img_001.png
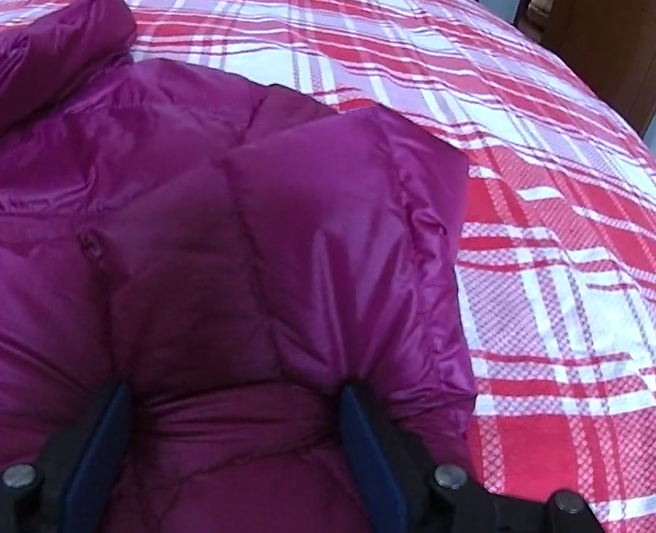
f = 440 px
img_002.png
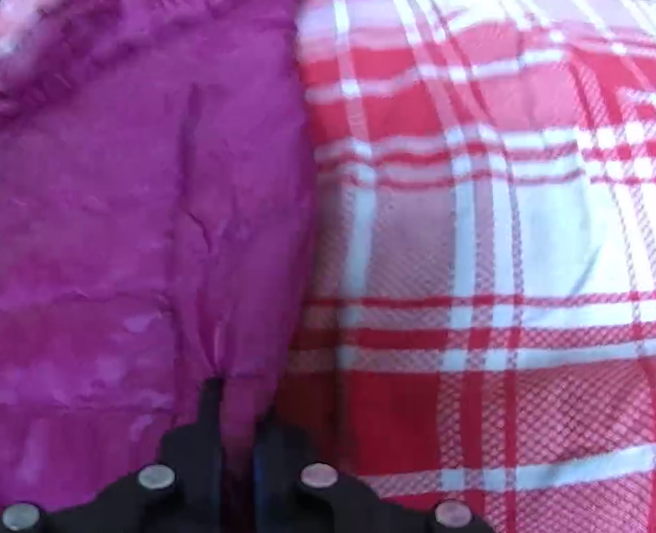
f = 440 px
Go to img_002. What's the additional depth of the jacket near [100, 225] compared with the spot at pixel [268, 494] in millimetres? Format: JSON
{"result_mm": 100}
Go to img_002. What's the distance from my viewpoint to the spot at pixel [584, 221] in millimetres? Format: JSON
{"result_mm": 135}
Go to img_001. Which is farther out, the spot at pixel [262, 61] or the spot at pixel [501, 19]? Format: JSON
{"result": "spot at pixel [501, 19]"}
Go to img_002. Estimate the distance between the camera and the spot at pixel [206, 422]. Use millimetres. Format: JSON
{"result_mm": 91}
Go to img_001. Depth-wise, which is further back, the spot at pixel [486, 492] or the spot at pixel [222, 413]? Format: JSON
{"result": "spot at pixel [222, 413]"}
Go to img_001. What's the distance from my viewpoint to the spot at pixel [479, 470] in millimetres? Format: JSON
{"result_mm": 117}
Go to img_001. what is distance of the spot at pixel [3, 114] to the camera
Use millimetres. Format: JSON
{"result_mm": 130}
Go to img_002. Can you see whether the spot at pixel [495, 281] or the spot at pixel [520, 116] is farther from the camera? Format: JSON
{"result": "spot at pixel [520, 116]"}
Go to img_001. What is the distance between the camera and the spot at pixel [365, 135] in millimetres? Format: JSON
{"result_mm": 125}
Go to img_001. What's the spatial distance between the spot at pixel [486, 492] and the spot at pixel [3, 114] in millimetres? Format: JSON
{"result_mm": 198}
